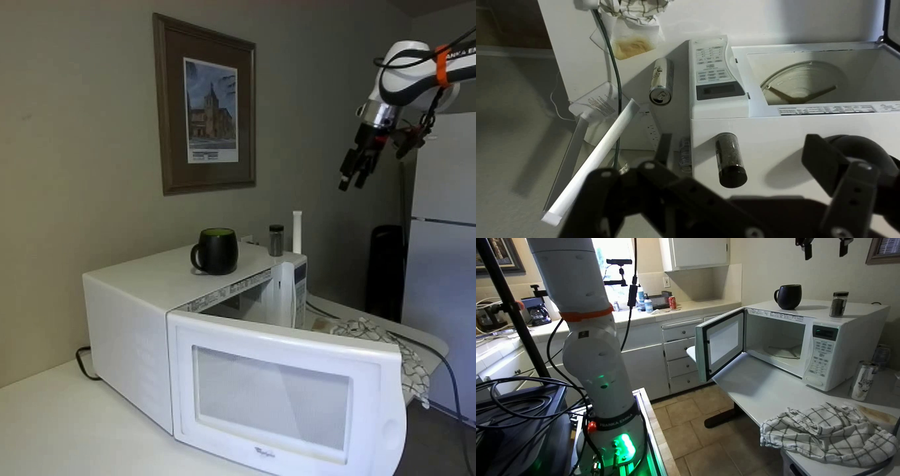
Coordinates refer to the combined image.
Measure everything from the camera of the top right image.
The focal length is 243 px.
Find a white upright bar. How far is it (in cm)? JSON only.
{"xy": [592, 162], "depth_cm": 54.6}
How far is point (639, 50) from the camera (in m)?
0.658
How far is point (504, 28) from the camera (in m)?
1.301
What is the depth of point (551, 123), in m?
0.987
